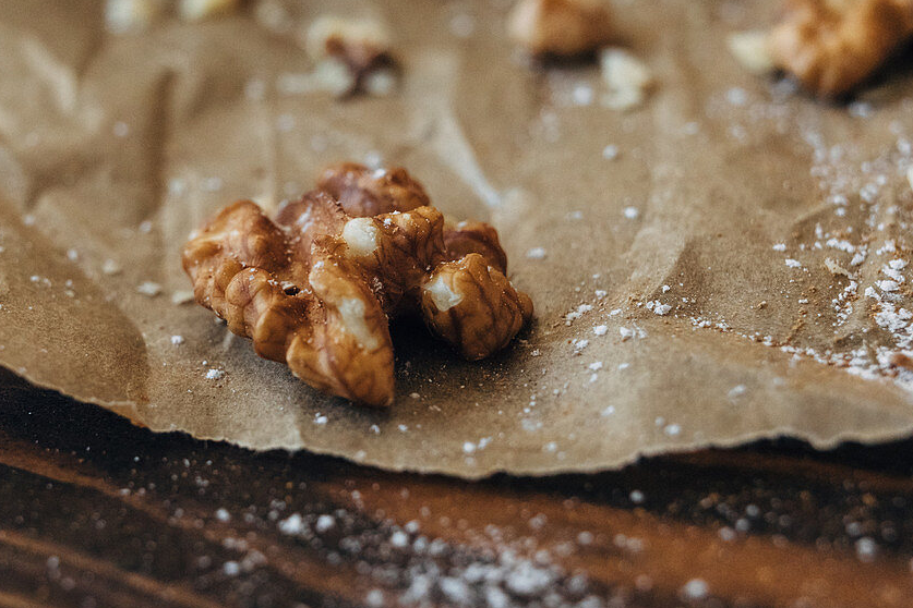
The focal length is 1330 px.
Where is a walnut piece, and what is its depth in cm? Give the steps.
Location: (353, 279)
Edge pixels: (183, 267), (529, 299)
Span in the image = √((529 - 183)² + (299 - 267)²) = 347 px
True span ≈ 3.0 cm
Depth = focal length · true span / span in the image = 1330 · 3.0 / 347 = 11.5 cm
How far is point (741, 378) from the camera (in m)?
0.110
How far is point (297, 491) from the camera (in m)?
0.109
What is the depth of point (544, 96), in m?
0.149
